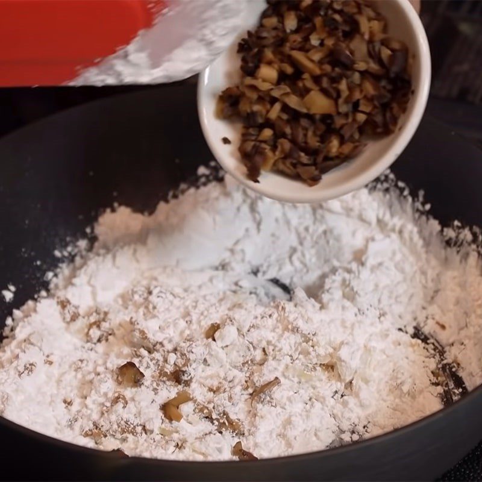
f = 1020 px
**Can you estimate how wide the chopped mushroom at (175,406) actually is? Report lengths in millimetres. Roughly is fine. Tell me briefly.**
The real width of the chopped mushroom at (175,406) is roughly 8 millimeters.

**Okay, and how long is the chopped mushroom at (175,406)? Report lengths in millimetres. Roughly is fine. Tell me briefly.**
From one end to the other, the chopped mushroom at (175,406) is roughly 14 millimeters.

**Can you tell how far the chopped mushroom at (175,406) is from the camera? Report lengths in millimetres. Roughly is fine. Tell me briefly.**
The estimated depth of the chopped mushroom at (175,406) from the camera is 435 millimeters.

